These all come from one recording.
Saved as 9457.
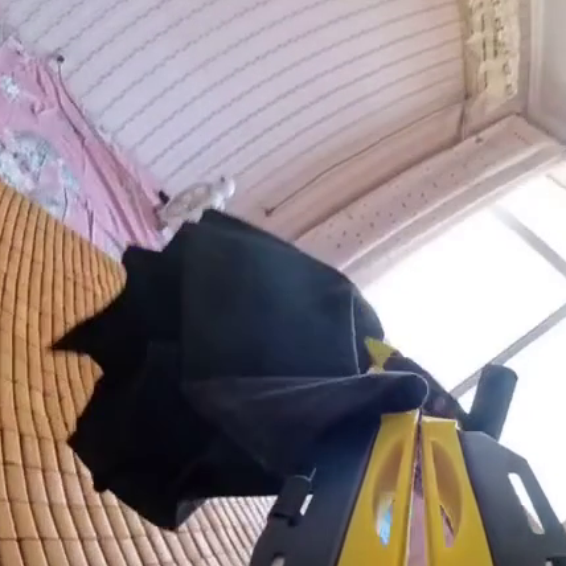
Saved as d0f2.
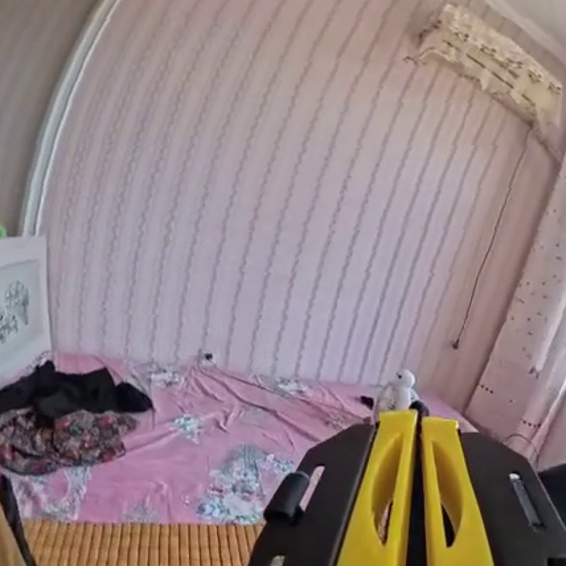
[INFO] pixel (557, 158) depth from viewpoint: 8.7 ft
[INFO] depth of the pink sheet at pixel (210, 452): 4.6 ft
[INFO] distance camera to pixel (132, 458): 4.2 ft
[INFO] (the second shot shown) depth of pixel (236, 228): 8.0 ft
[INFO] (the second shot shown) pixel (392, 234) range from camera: 8.4 ft
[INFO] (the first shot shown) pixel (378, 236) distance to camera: 9.7 ft
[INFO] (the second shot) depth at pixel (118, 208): 7.7 ft
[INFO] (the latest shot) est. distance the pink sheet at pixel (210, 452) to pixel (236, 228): 4.7 ft
